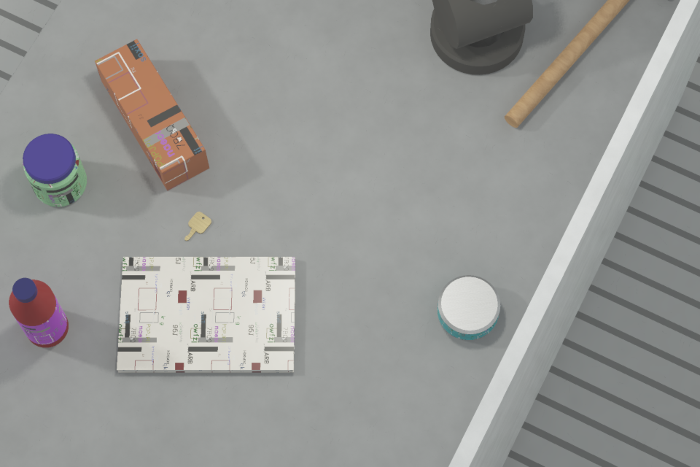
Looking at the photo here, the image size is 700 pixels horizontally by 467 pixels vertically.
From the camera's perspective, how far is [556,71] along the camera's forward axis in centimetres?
233.4

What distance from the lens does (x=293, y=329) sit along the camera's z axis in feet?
7.249

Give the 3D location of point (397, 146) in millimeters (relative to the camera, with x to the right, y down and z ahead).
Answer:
(69, -125, 2321)

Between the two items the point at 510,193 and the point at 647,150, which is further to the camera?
the point at 647,150

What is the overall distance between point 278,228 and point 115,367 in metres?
0.299

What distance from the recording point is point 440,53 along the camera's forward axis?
2353 millimetres

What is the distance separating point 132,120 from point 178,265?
21.5 cm

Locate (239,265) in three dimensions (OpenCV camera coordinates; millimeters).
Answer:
(-154, 44, 2244)

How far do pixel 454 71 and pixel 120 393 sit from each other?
2.205 ft

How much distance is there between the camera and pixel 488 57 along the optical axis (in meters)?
2.332

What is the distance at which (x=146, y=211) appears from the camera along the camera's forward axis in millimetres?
2288

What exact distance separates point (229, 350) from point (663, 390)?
3.540 feet

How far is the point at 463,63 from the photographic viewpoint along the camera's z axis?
91.85 inches

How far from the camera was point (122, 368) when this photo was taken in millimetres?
2192

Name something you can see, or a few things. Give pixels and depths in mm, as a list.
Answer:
- bottle (38,312): 2105 mm
- key (198,224): 2277 mm

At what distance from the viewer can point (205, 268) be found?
2.243 metres

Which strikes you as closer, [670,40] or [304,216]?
[670,40]

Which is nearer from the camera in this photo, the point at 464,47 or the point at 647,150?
the point at 464,47
